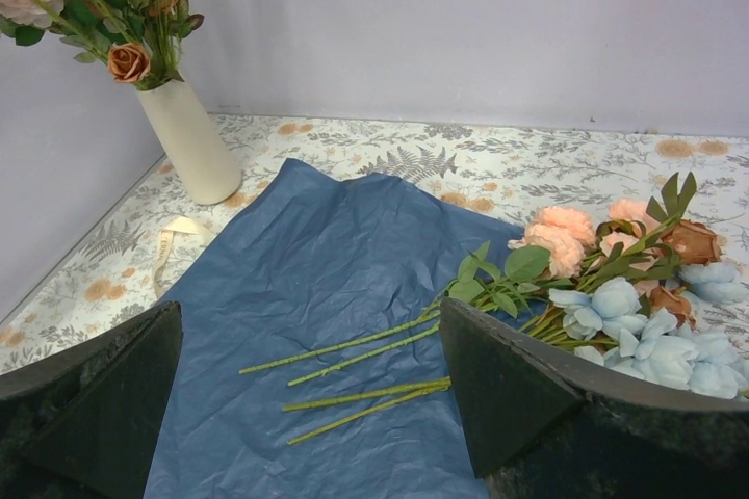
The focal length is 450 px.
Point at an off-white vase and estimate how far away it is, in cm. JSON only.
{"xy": [208, 171], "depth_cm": 72.6}
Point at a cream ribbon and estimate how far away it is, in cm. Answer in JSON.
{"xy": [183, 226], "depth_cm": 75.0}
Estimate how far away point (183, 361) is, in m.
0.573
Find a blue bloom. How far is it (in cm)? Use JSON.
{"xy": [714, 283], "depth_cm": 42.4}
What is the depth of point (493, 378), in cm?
10.5
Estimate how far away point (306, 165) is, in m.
0.709
